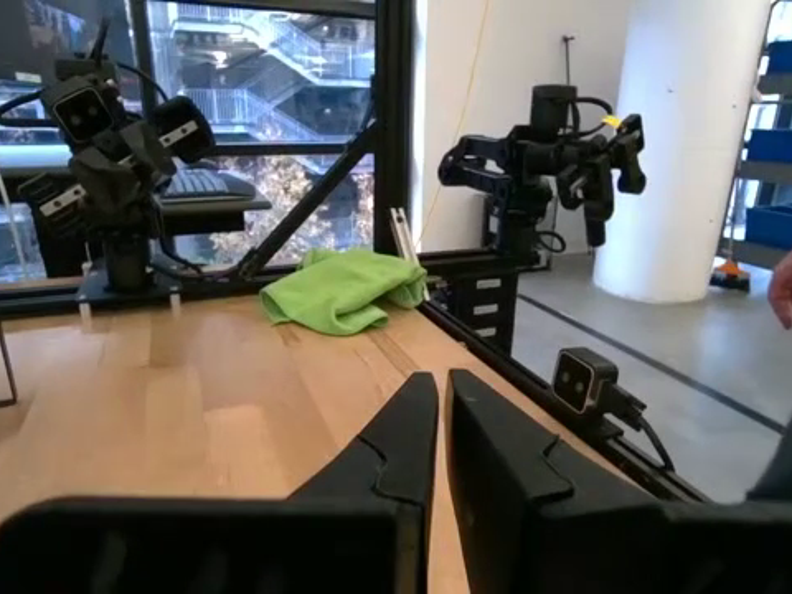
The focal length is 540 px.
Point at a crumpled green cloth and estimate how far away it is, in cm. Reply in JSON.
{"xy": [339, 284], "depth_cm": 73.0}
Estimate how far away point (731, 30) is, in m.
3.152
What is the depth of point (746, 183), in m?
3.831
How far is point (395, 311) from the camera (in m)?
0.748
